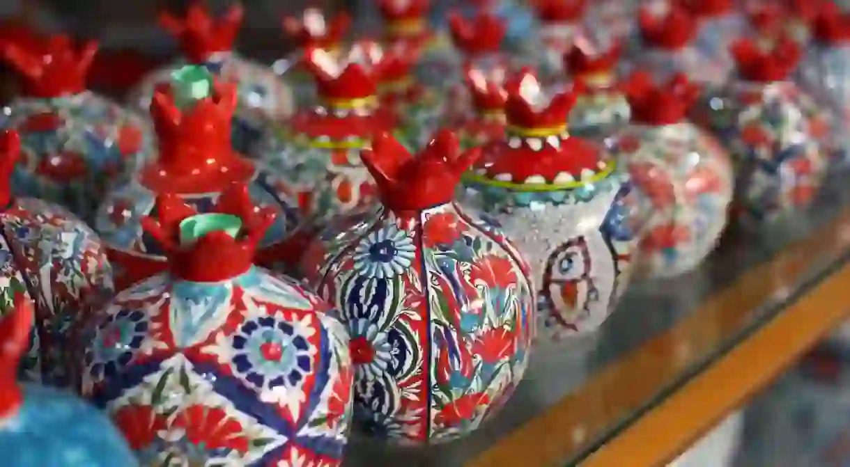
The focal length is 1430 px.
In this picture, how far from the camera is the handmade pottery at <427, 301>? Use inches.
about 22.9 inches

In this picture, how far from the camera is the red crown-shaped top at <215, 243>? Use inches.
about 20.7 inches

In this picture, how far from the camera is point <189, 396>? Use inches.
about 20.3 inches

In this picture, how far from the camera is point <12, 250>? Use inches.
about 22.8 inches

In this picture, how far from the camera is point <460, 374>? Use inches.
about 23.2 inches

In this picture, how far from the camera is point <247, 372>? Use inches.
about 20.3 inches

